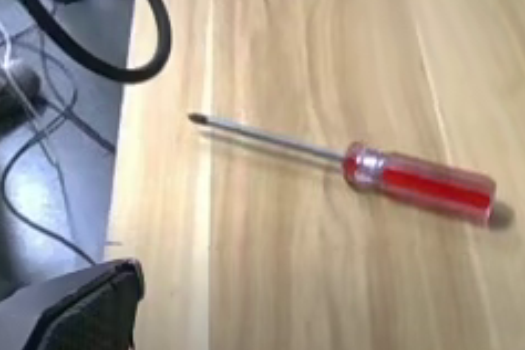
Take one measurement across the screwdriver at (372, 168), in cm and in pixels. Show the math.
True size ≈ 18.4 cm
Edge pixels: (189, 116), (495, 204)
Size in pixels = sqrt((495 - 189)^2 + (204 - 116)^2) = 318 px
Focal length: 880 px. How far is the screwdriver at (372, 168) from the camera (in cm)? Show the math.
Distance = focal length * true size / size in pixels = 880 * 18.4 / 318 = 50.9 cm
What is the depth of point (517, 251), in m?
0.46
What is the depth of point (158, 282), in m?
0.44
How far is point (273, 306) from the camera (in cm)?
42.9
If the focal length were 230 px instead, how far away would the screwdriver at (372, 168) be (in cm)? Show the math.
Distance = focal length * true size / size in pixels = 230 * 18.4 / 318 = 13.3 cm
